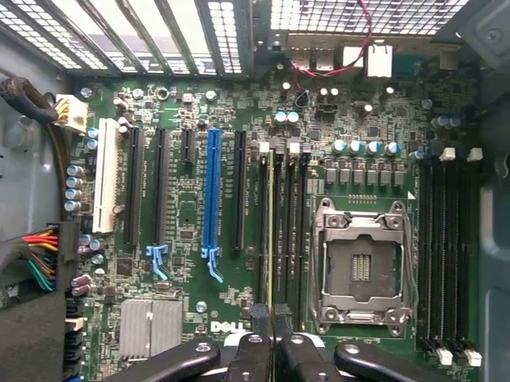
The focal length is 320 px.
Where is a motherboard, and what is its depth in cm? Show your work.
Pixel: (319, 196)
Edges: (80, 221), (476, 221)
Apparent size = 476 - 80 = 396 px
True size ≈ 30.8 cm
Distance from the camera = focal length × true size / apparent size = 320 × 30.8 / 396 = 24.9 cm
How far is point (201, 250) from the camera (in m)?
0.243
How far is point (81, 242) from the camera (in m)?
0.238
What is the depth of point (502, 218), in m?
0.227
